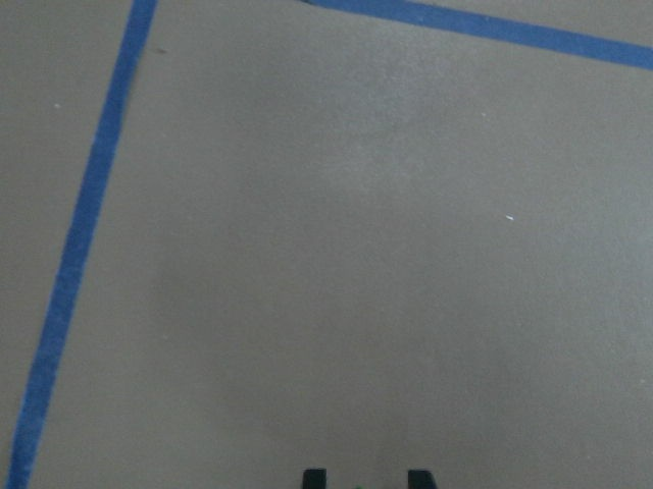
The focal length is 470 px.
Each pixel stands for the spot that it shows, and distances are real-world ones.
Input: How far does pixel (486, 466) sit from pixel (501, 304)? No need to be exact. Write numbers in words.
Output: six centimetres
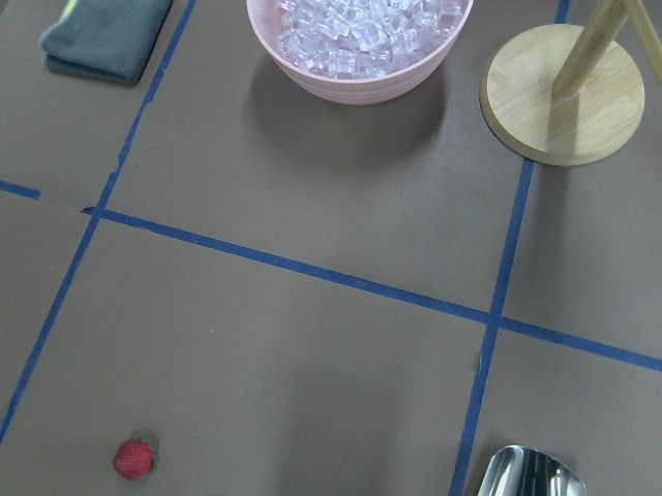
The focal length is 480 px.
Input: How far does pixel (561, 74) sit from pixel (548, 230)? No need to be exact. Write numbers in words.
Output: fifteen centimetres
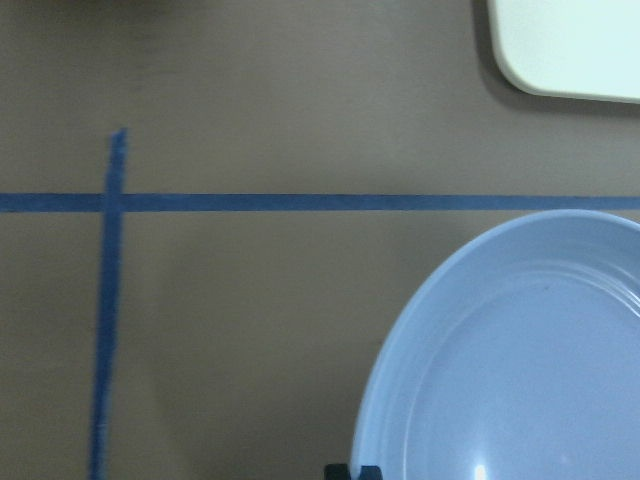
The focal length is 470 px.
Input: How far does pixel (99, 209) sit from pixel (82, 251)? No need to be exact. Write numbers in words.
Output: two centimetres
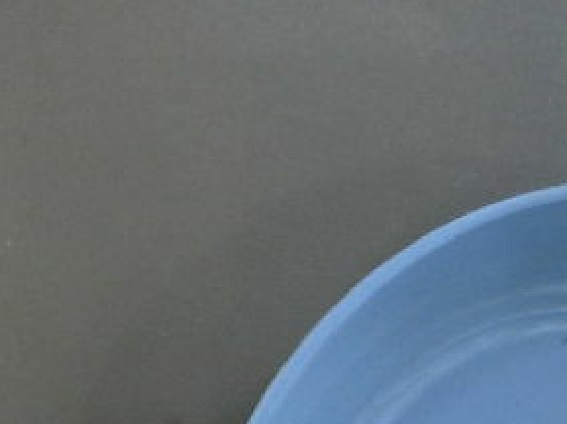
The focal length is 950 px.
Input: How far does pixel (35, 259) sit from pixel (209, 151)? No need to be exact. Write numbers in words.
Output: four centimetres
